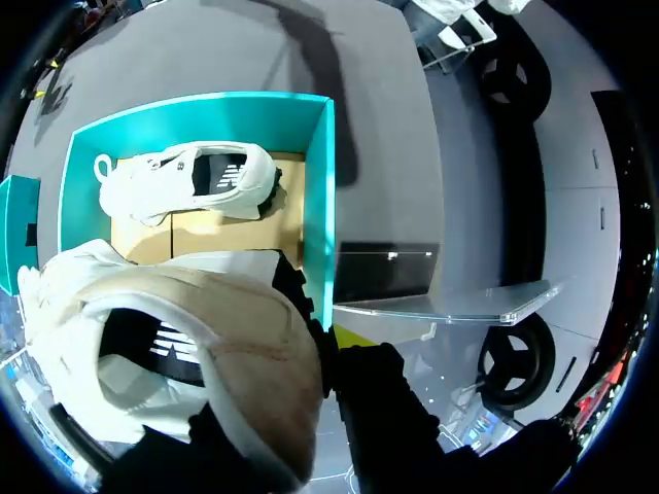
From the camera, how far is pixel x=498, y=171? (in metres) 1.469 m
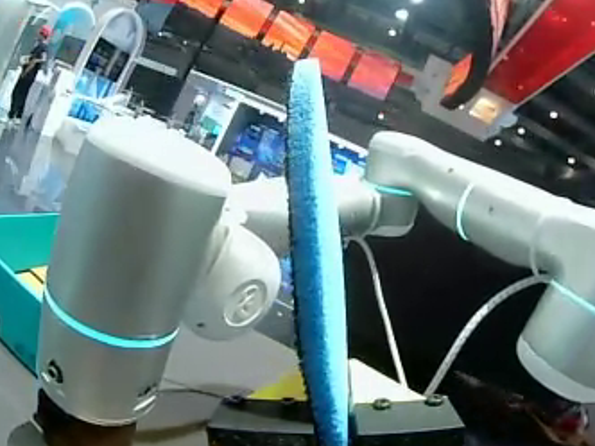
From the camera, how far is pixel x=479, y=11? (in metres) 4.359 m
